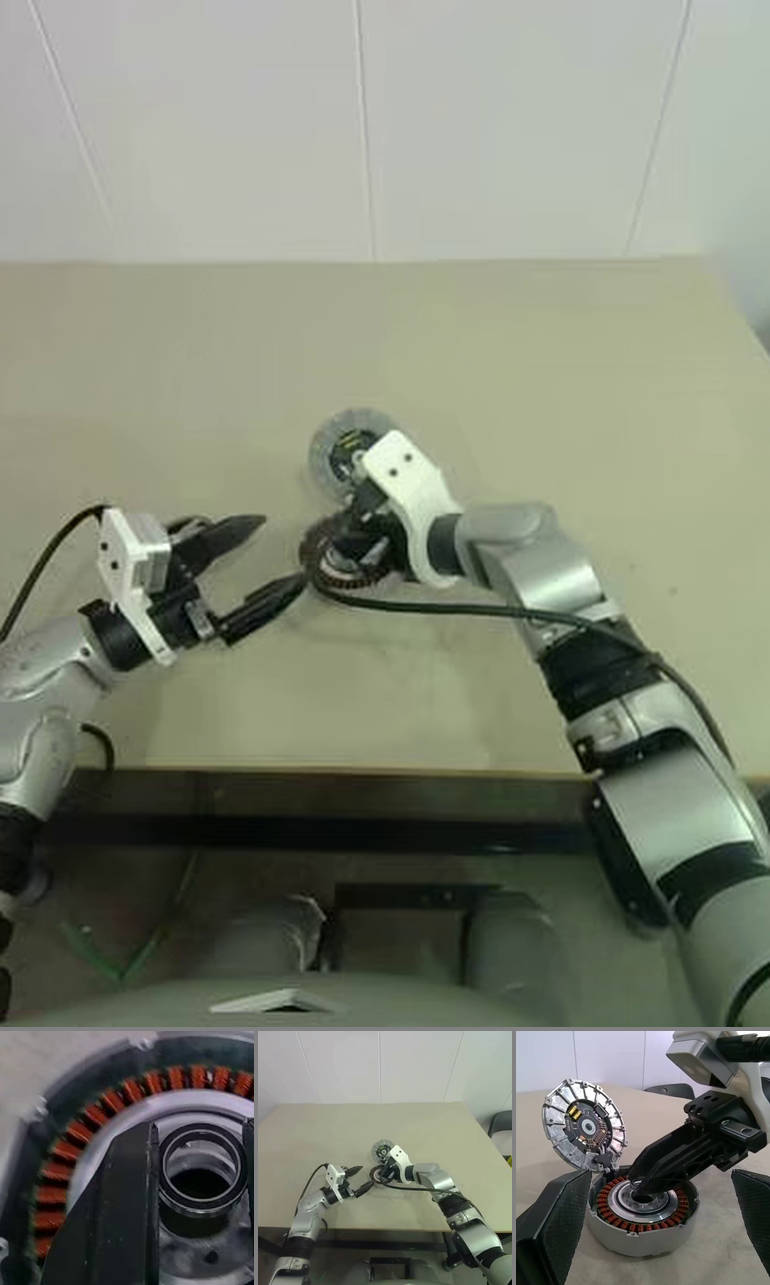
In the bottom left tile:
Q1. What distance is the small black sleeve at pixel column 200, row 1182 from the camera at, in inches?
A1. 4.2

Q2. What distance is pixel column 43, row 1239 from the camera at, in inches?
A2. 4.2

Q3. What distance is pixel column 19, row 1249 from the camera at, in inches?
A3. 4.2

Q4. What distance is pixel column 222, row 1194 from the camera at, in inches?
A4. 4.0

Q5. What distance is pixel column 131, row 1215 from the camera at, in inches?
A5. 2.7

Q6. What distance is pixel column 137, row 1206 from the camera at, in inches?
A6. 2.8

